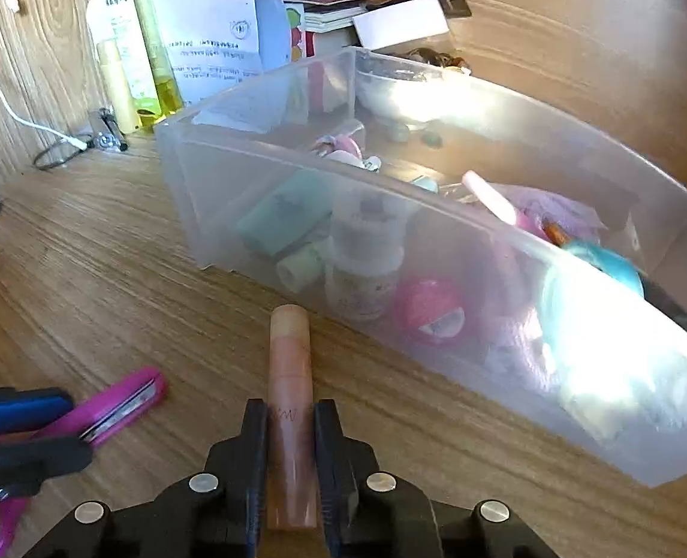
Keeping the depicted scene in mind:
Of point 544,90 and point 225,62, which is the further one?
point 544,90

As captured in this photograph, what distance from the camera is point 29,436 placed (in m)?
0.097

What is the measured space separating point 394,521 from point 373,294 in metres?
0.079

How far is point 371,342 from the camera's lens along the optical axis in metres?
0.150

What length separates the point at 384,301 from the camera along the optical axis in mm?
130

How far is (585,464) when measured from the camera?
0.114 meters

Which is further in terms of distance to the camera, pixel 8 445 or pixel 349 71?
pixel 349 71

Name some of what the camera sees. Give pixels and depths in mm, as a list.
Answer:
- peach-coloured tube [289,355]: 127 mm

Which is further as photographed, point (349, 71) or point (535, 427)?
point (349, 71)

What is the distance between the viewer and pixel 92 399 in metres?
0.114

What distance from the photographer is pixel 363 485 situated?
75mm

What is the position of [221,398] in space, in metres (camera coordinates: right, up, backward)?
(-0.045, -0.044, -0.128)

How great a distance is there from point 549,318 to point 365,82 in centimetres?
19.9

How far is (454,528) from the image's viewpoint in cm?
6.4

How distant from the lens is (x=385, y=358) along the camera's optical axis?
145 millimetres

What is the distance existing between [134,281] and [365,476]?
148 mm

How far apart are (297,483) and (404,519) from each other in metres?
0.045

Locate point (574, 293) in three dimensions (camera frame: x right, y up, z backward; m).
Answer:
(0.060, -0.002, -0.083)
